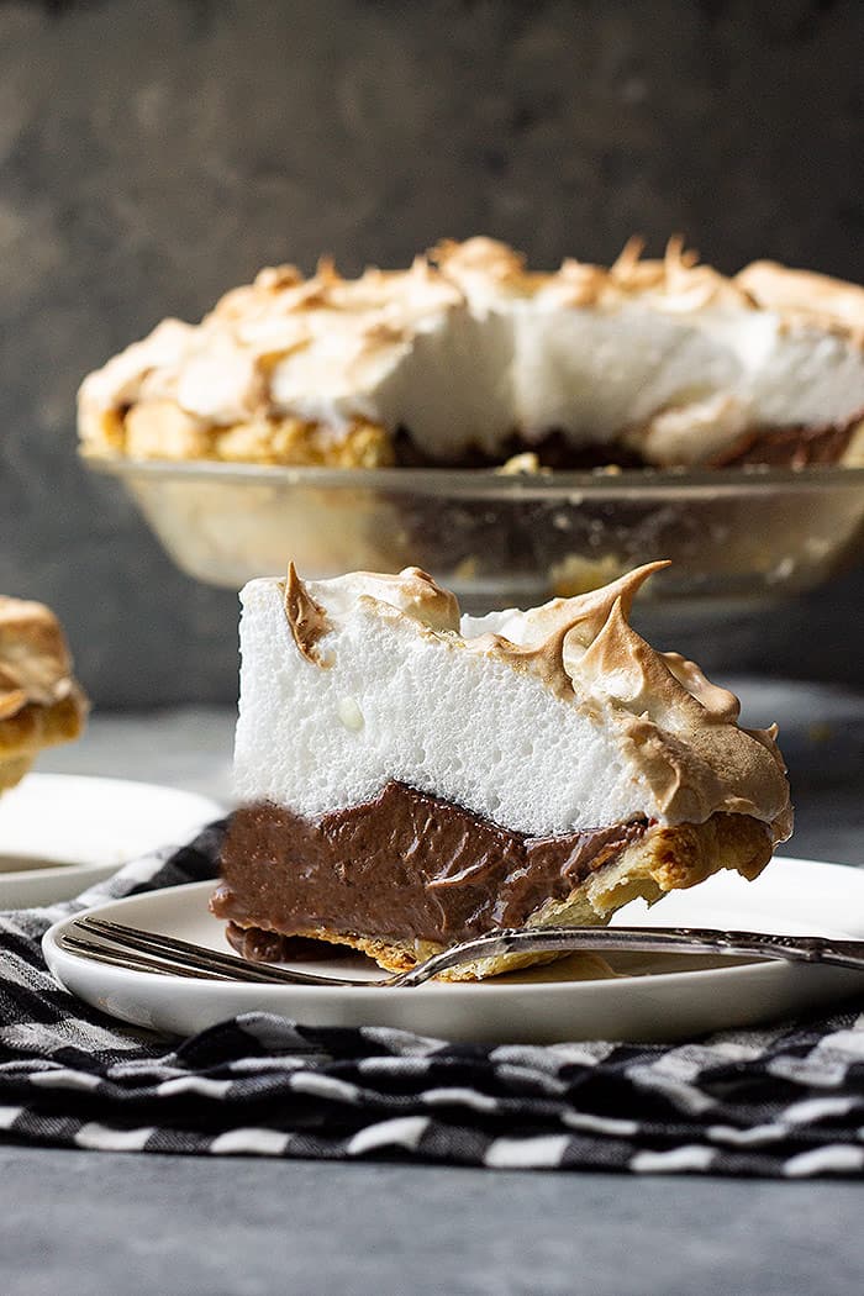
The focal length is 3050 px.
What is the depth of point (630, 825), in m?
0.618
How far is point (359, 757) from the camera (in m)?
0.648
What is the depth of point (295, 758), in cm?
65.6
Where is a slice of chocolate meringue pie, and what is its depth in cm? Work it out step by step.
Position in the image: (475, 769)
Edges: (235, 769), (783, 769)
Apparent size = 783 - 235 = 548 px
Physical size ≈ 11.5 cm
Distance from the camera = focal length · physical size / apparent size = 3050 · 11.5 / 548 = 64.0 cm
